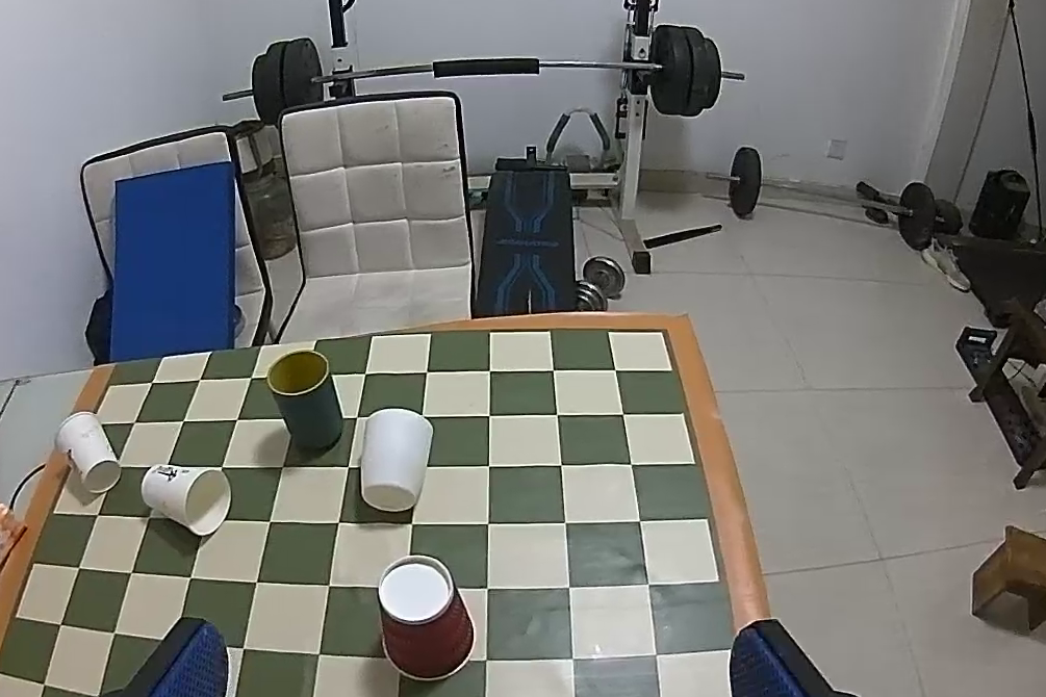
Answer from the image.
is the dark green cup seen at 305,396 down or up from the red paper cup seen at 425,618 in the frame
A) up
B) down

A)

Toward which side of the image, left or right, must the dark green cup seen at 305,396 move to be horizontally centred?
A) left
B) right

B)

The location of the white cup seen at 396,459: how do I move the dark green cup seen at 305,396 there, using the camera's left/right, up/down and forward/back?
A) left by 10.5 cm, then up by 7.1 cm, then back by 0.0 cm
B) right by 10.5 cm, then up by 7.1 cm, then back by 0.0 cm
C) right by 10.5 cm, then down by 7.1 cm, then back by 0.0 cm
D) left by 10.5 cm, then down by 7.1 cm, then back by 0.0 cm

C)

With the gripper fingers opening to 20 cm, is the white cup seen at 396,459 too wide to fit between them?
A) Yes
B) No

B)

